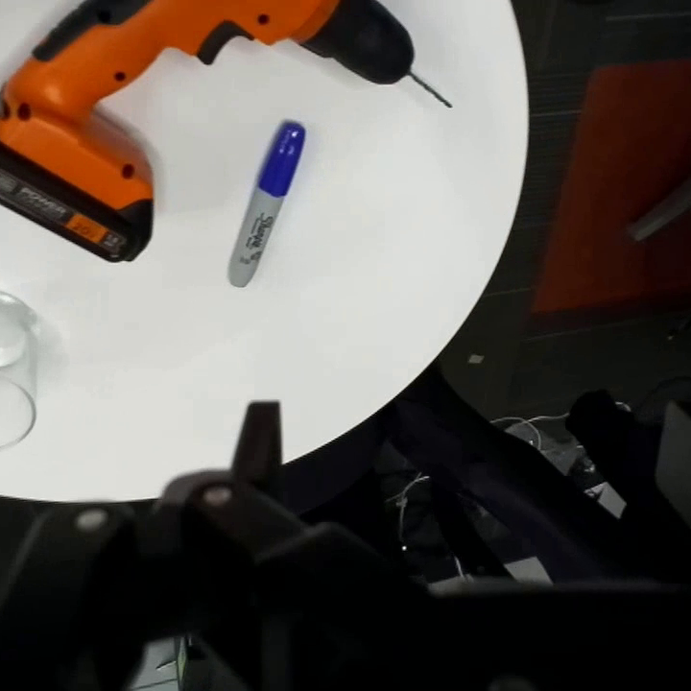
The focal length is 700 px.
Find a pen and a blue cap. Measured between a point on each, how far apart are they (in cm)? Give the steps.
Pen: at (274, 185), depth ≈ 48.6 cm
Blue cap: at (290, 137), depth ≈ 47.1 cm
Gap across the image ≈ 3.1 cm
Depth gap = 48.6 - 47.1 = 1.5 cm
Straight-line distance = √(gap across the image² + depth gap²) = √(3.1² + 1.5²) = 3.4 cm
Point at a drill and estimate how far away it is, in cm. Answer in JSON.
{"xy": [51, 161], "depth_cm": 39.3}
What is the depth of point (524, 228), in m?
1.648
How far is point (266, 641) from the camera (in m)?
0.098
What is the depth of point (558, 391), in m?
2.106
